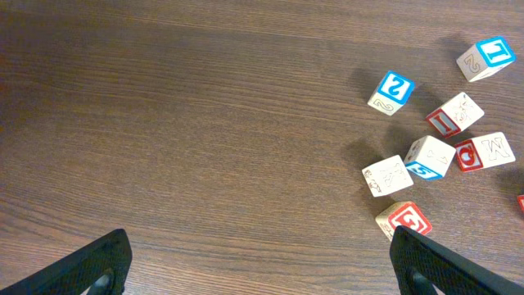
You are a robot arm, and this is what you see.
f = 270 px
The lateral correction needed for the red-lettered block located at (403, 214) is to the right.
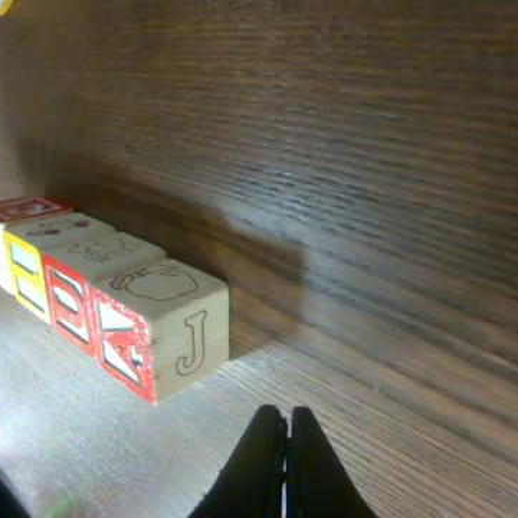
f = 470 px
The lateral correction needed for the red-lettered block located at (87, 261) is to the left.
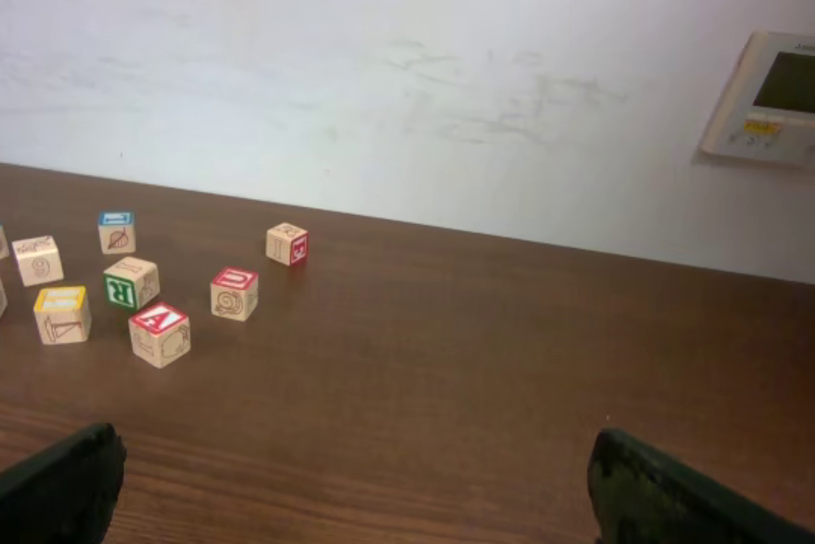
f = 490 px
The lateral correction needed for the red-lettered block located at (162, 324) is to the left.
